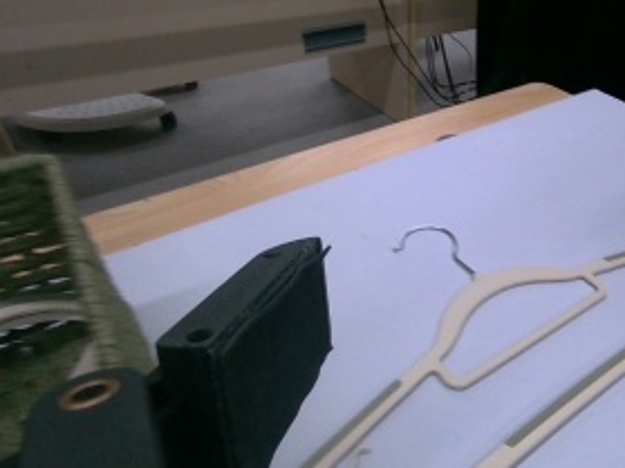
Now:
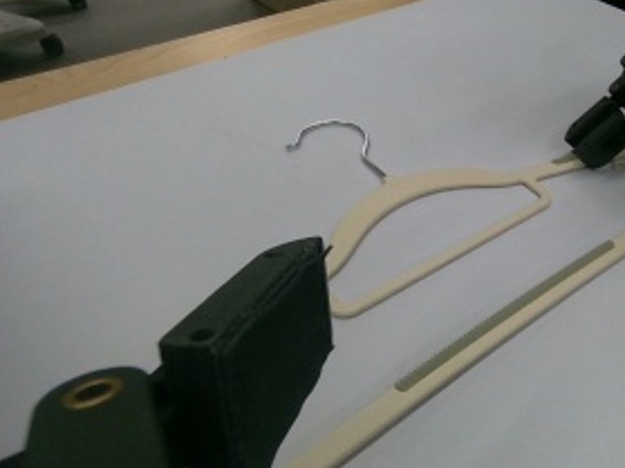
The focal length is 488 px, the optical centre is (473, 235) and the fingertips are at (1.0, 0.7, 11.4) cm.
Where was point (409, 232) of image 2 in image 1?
[497, 321]
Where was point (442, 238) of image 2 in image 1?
[523, 326]
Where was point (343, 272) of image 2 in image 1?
[453, 353]
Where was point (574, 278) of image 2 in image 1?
out of view
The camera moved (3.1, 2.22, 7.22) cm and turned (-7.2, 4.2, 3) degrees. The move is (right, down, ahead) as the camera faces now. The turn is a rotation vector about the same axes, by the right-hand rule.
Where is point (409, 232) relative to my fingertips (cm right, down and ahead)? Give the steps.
Same point in image 1: (497, 321)
Lens distortion: small
Corrected for the turn = (497, 321) rotated by (7.2, -4.2, -3) degrees = (464, 258)
Disparity in x = 464 − 409 = 55 px
Pixels from centre = 464 − 473 = -9 px
Depth = (focal length × move right − pixels from centre × move ahead) ÷ disparity = (488 × 3.1 − (-9) × 7.22) ÷ 55 = (1512.8 − (-64.98)) ÷ 55 = 1577.78 ÷ 55 = 28.7 cm
Right of the camera = (x − centre x) × depth ÷ focal length = (409 − 473) × 28.7 ÷ 488 = -3.8 cm
Down from the camera = (y − centre y) × depth ÷ focal length = (232 − 235) × 28.7 ÷ 488 = -0.2 cm
Offset = (right, down, depth) − fingertips = (-3.8, -0.2, 28.7) − (1.0, 0.7, 11.4) = (-4.8, -0.9, 17.3) cm
Between the fingers? no
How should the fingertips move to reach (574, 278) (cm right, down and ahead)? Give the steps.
Same point in image 1: out of view, so can't triangulate
Estimated depth ≈ 26.5 cm
Right of the camera = (x − centre x) × depth ÷ focal length = (574 − 473) × 26.5 ÷ 488 = 5.5 cm
Down from the camera = (y − centre y) × depth ÷ focal length = (278 − 235) × 26.5 ÷ 488 = 2.3 cm
Offset = (right, down, depth) − fingertips = (5.5, 2.3, 26.5) − (1.0, 0.7, 11.4) = (4.5, 1.6, 15.1) cm
Between the fingers? no
